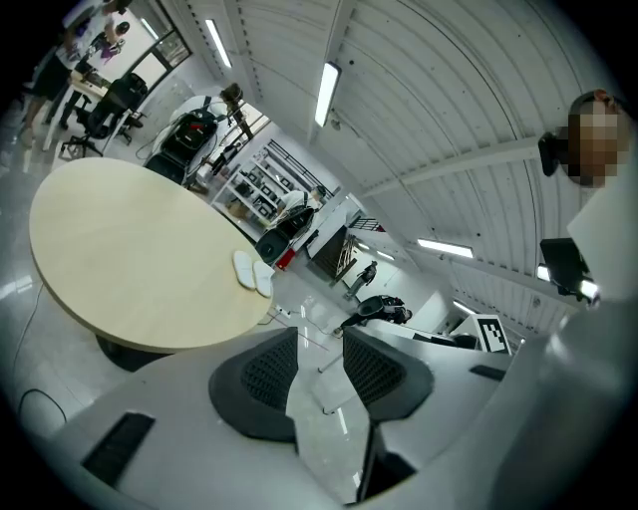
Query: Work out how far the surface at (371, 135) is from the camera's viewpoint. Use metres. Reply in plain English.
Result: I'd say 2.12 meters.
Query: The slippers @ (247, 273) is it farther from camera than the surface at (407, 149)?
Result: nope
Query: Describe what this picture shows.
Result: A tilted wide-angle view of a bright workspace with a metal ceiling, showing a pale oval-looking table, black chairs, shelves and people in the background, with dark gripper jaws at the bottom.
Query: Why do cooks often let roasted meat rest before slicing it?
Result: Resting helps the meat hold on to more of its juices when it is cut.
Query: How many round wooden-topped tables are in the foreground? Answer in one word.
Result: One
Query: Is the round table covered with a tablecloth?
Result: No, its top is bare.
